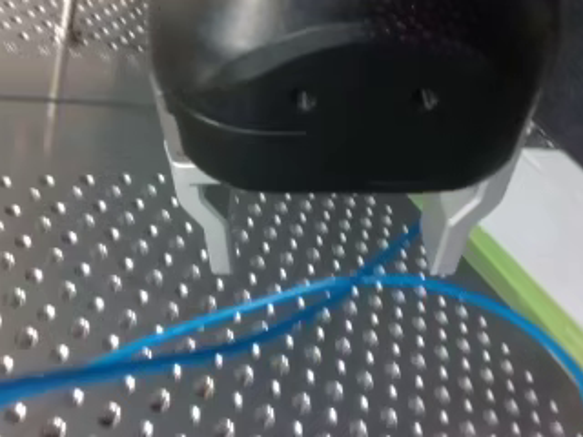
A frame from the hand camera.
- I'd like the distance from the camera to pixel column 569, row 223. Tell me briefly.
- I'd say 50.9cm.
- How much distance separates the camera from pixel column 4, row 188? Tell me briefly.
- It's about 26.6cm away.
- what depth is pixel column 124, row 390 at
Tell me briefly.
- Estimated at 21.6cm.
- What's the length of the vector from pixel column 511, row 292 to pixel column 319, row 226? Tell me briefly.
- Roughly 14.5cm.
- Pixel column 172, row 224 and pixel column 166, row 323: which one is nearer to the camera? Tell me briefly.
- Pixel column 166, row 323 is closer.
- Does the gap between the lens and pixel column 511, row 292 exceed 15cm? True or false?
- true
